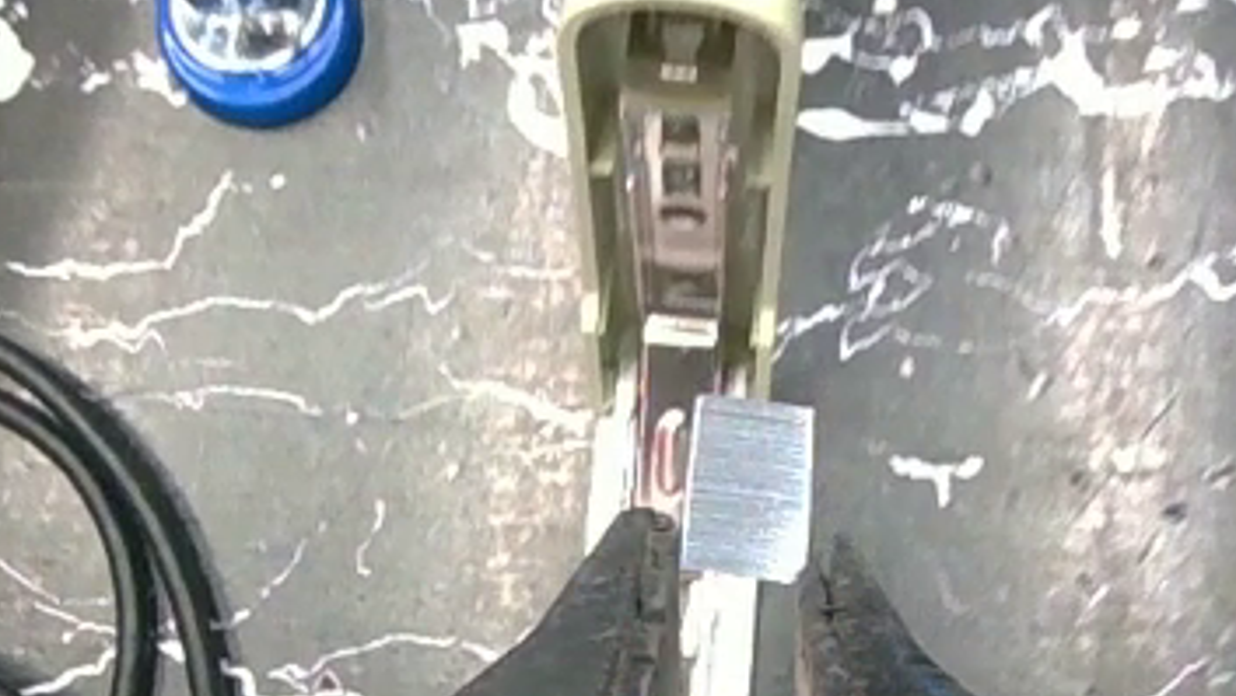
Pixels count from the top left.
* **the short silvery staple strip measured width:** 0.012 metres.
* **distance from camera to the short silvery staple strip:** 0.150 metres.
